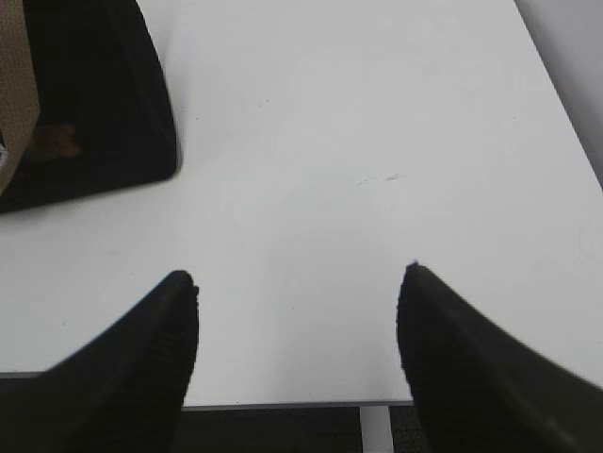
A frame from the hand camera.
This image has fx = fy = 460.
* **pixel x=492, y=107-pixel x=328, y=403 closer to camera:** pixel x=328, y=403
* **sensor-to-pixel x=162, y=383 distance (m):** 0.094
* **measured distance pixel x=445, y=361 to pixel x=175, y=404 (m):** 0.059
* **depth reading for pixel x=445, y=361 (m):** 0.091
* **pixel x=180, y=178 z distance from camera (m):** 0.416
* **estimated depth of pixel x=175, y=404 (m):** 0.103
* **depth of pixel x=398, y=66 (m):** 0.492
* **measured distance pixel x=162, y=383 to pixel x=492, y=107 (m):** 0.447
